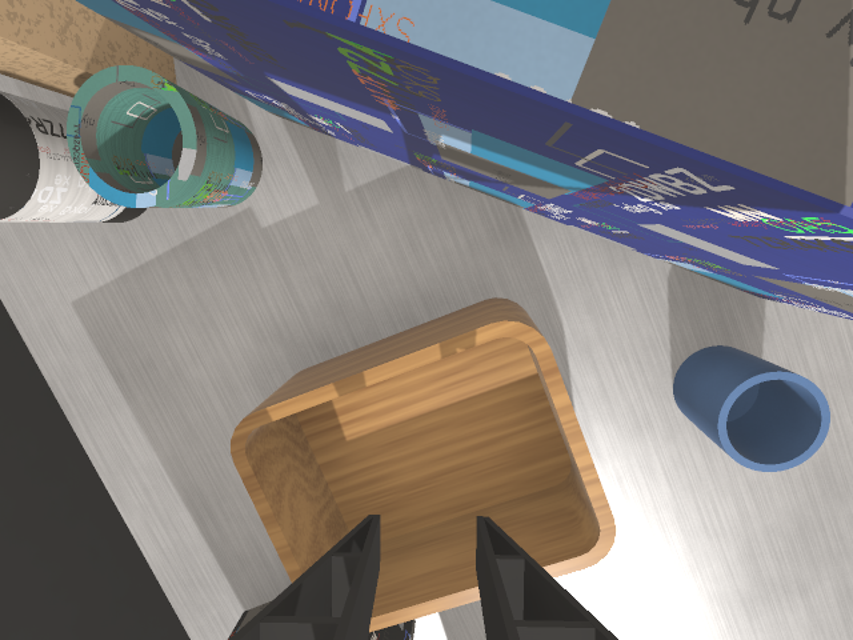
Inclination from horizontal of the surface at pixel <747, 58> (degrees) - 0°
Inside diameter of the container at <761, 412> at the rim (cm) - 3.2 cm
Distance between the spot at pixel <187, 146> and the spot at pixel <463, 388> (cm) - 14.3 cm
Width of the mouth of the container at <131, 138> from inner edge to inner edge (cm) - 3.5 cm
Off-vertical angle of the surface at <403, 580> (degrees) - 0°
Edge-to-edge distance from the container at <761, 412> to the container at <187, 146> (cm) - 20.1 cm
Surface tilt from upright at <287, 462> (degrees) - 0°
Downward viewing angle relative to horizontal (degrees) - 79°
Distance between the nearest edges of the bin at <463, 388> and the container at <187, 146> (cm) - 7.8 cm
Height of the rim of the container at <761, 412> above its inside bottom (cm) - 3.8 cm
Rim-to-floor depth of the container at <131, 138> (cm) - 5.7 cm
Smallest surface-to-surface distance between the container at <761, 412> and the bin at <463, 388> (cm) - 4.6 cm
